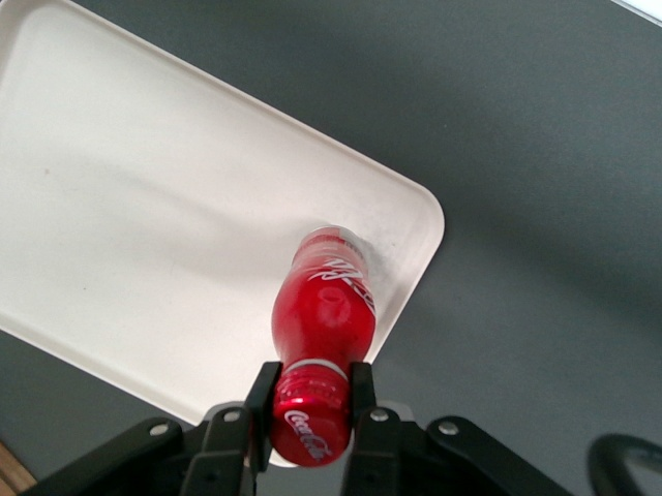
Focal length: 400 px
Tell which is farther away: the spot at pixel (x=451, y=42) or the coke bottle at (x=326, y=309).
=> spot at pixel (x=451, y=42)
From where this photo was taken, how far away is the cream-pink tray at (x=156, y=217), in cm? Leave out the unit.
=> 32.6
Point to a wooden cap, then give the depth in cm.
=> Not visible
